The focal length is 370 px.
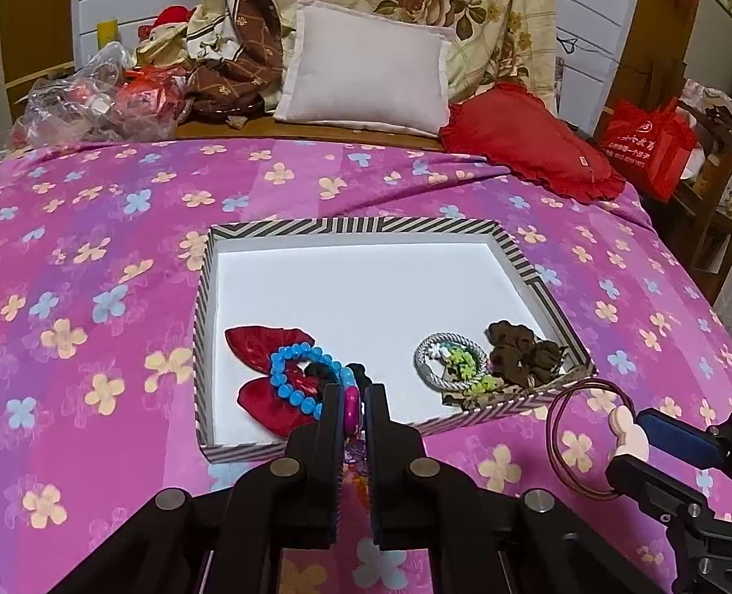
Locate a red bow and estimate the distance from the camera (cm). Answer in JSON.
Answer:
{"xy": [255, 345], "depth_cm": 27.4}

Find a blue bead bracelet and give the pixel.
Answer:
[297, 372]

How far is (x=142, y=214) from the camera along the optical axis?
1.309ft

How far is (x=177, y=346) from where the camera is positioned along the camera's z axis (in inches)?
11.11

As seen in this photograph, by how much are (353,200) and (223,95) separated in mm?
472

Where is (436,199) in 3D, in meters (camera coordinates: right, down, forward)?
(0.101, -0.141, 0.514)

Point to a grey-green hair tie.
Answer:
[447, 357]

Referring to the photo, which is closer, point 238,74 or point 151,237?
point 151,237

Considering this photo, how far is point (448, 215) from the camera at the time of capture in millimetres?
487

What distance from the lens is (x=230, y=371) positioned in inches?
10.78

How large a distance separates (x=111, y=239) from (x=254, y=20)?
0.637m

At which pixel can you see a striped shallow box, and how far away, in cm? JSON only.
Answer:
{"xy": [357, 226], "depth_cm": 38.6}

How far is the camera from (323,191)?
0.469 metres

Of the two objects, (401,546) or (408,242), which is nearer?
(401,546)

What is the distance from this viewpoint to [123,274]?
0.325 m

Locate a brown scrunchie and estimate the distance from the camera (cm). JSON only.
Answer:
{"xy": [525, 354], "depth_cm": 29.6}

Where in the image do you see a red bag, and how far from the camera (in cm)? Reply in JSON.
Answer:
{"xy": [651, 138], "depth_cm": 84.6}

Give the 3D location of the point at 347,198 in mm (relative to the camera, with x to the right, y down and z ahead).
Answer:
(-22, -122, 446)

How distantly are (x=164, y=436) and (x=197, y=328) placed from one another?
0.282ft

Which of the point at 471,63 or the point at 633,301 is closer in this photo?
the point at 633,301

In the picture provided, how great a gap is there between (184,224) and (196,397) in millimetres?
255

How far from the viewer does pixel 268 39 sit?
0.693 m

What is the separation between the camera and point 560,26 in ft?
2.611
